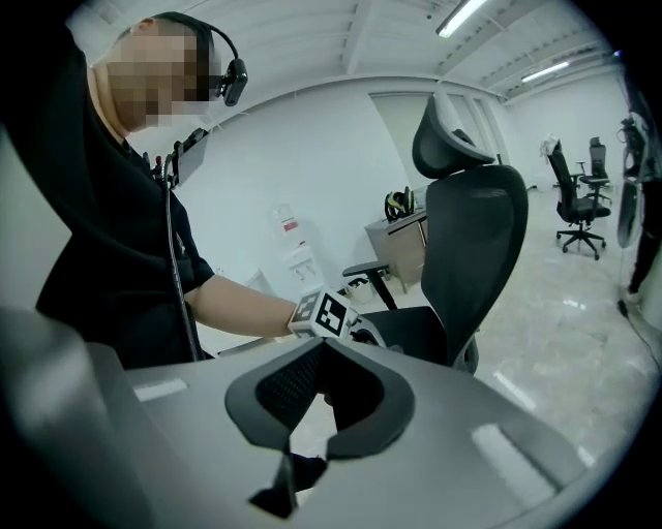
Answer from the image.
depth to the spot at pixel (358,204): 1.87 m.
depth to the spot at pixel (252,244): 1.82 m.
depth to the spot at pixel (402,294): 1.57 m.
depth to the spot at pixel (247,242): 1.81 m.
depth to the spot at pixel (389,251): 1.51 m.
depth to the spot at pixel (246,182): 1.65 m.
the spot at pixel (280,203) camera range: 1.76 m.
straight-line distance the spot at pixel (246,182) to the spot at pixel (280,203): 0.51 m.
